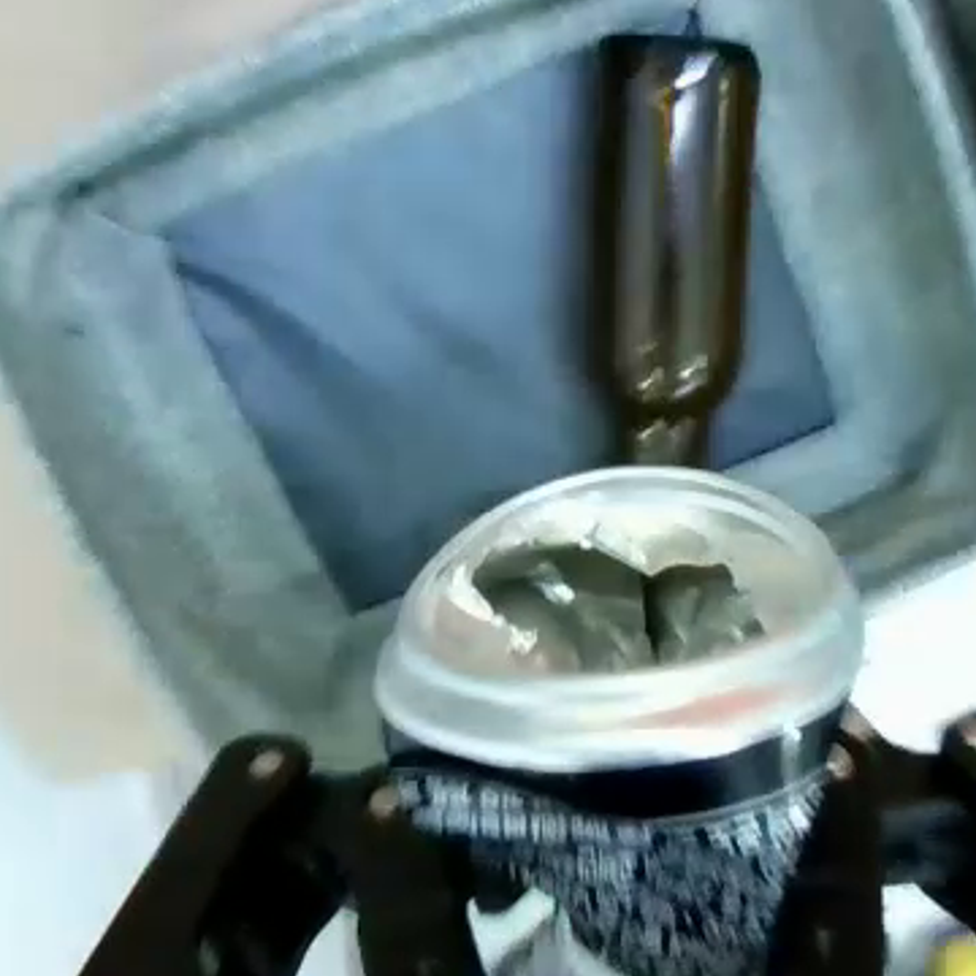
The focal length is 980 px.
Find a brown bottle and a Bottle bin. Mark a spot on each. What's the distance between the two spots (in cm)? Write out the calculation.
Brown bottle: at (679, 220), depth ≈ 28.5 cm
Bottle bin: at (88, 370), depth ≈ 32.2 cm
Offset in the image plane ≈ 20.0 cm
Depth offset = 32.2 − 28.5 = 3.7 cm
Distance = √(offset in the image plane² + depth offset²) = √(20.0² + 3.7²) = 20.3 cm
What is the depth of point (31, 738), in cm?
39.2
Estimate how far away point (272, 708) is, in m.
0.34
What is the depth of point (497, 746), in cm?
9.1
